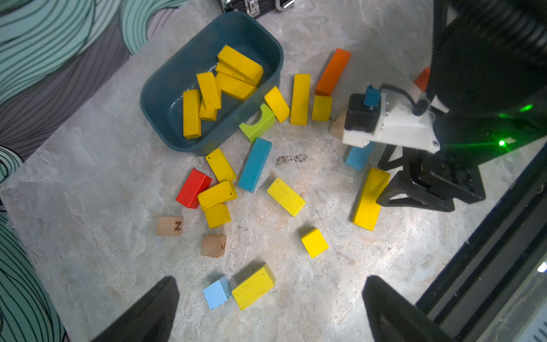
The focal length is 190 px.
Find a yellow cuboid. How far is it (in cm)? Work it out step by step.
Location: (252, 286)
Opposite edges: (236, 302), (271, 273)
Span in the image = √((271 − 236)² + (302 − 273)²) = 45 px
Actual span ≈ 6.3 cm
Distance = focal length × actual span ÷ span in the image = 190 × 6.3 ÷ 45 = 26.6 cm
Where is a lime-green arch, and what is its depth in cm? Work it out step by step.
Location: (257, 122)
Opposite edges: (245, 135), (272, 110)
Span in the image = √((272 − 245)² + (135 − 110)²) = 37 px
Actual span ≈ 6.1 cm
Distance = focal length × actual span ÷ span in the image = 190 × 6.1 ÷ 37 = 31.3 cm
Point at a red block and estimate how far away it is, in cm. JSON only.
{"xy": [192, 187], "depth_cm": 32.0}
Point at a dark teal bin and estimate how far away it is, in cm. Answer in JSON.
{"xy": [153, 97], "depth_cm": 34.6}
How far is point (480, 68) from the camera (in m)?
0.12
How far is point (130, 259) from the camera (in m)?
0.34
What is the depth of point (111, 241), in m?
0.35
